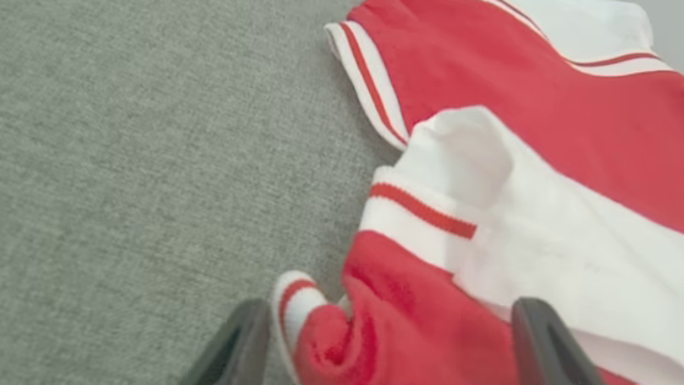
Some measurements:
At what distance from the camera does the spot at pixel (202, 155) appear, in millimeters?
156 millimeters
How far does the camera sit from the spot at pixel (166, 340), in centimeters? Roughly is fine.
12 centimeters
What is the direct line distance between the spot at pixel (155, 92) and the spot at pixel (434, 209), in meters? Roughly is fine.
0.08 meters
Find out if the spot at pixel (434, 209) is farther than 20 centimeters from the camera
no
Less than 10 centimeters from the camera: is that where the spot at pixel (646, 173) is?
no
